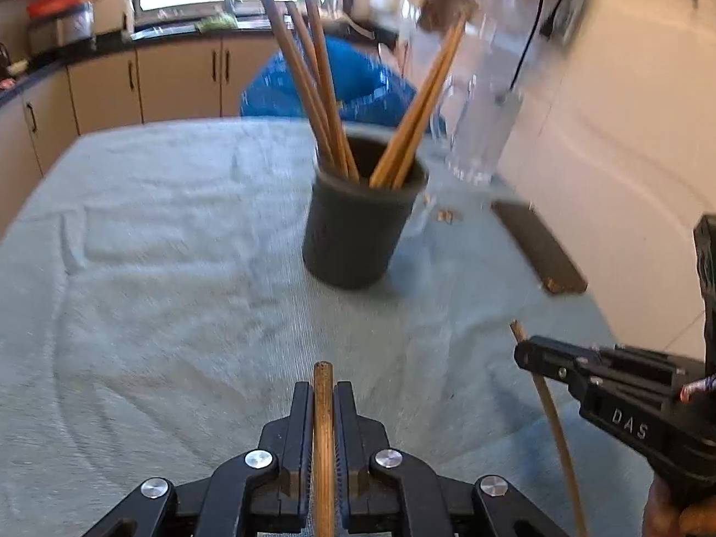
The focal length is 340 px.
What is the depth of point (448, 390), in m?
0.227
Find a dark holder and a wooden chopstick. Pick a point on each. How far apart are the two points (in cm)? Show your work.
Dark holder: at (354, 221), depth ≈ 22.1 cm
Wooden chopstick: at (302, 80), depth ≈ 16.6 cm
Offset across the image ≈ 8.2 cm
Depth offset = 22.1 - 16.6 = 5.5 cm
Straight-line distance = sqrt(offset across the image^2 + depth offset^2) = sqrt(8.2^2 + 5.5^2) = 9.9 cm
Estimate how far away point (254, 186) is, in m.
0.348
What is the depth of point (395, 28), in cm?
104.6
